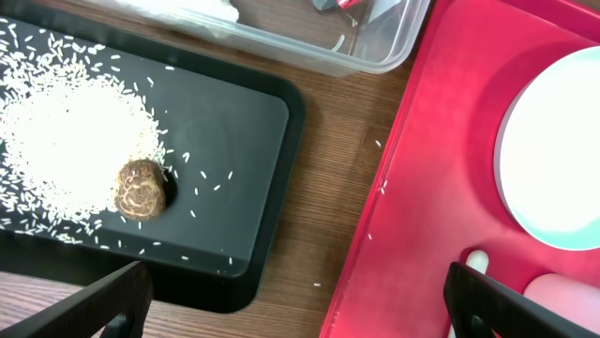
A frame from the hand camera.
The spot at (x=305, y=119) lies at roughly 239 millimetres from the camera.
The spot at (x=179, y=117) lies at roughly 248 millimetres from the camera.
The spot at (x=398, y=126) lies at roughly 268 millimetres from the camera.
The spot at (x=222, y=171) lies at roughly 259 millimetres from the camera.
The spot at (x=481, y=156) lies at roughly 284 millimetres from the camera.
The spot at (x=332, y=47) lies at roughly 256 millimetres from the camera.
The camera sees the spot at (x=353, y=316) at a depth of 293 millimetres.
